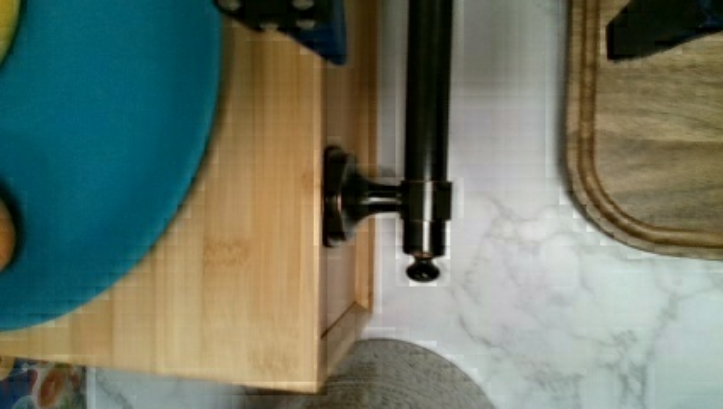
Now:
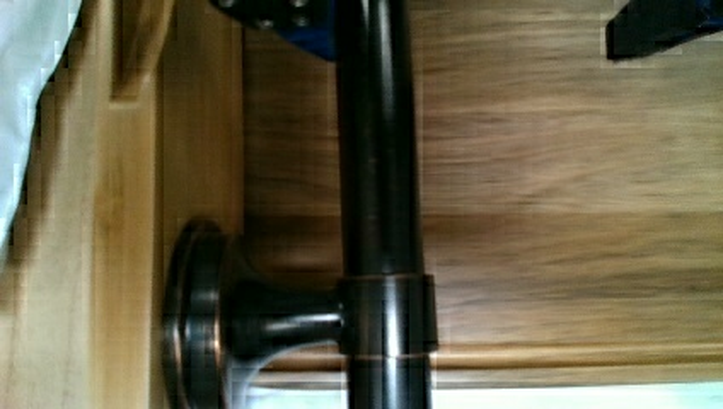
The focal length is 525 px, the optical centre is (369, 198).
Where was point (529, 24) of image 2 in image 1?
out of view
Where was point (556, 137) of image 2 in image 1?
out of view
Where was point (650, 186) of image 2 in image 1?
out of view
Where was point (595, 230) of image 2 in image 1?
out of view
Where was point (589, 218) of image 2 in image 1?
out of view
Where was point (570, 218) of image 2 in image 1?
out of view
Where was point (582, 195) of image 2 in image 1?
out of view
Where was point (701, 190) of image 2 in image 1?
out of view
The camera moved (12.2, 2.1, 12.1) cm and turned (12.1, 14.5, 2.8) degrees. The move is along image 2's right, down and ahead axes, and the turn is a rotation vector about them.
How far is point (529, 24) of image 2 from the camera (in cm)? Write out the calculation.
Match in image 1: out of view, so can't triangulate
Estimated depth ≈ 22.0 cm
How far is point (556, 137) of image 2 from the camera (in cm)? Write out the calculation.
Match in image 1: out of view, so can't triangulate
Estimated depth ≈ 21.3 cm
